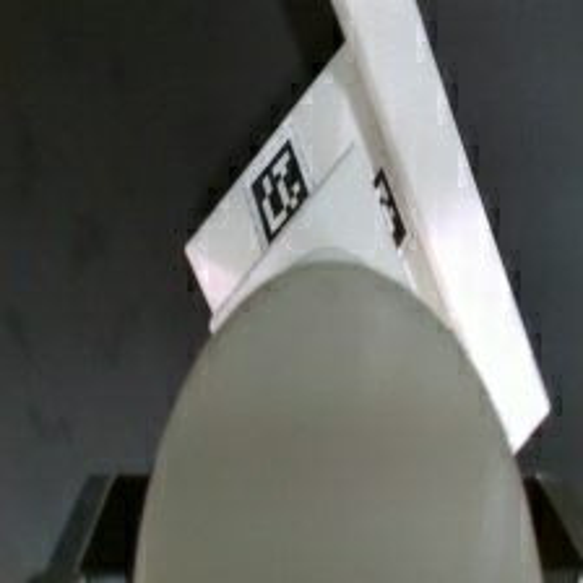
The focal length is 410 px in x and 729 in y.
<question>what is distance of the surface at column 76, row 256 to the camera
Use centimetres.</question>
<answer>18.7</answer>
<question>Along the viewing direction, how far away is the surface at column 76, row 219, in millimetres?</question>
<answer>185</answer>
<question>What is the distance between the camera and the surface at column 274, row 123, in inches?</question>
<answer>7.1</answer>
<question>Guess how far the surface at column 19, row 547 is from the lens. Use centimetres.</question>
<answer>20.8</answer>
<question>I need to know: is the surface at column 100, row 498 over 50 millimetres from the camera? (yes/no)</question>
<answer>Yes.</answer>
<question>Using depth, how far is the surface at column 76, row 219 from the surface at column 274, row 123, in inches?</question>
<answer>3.6</answer>
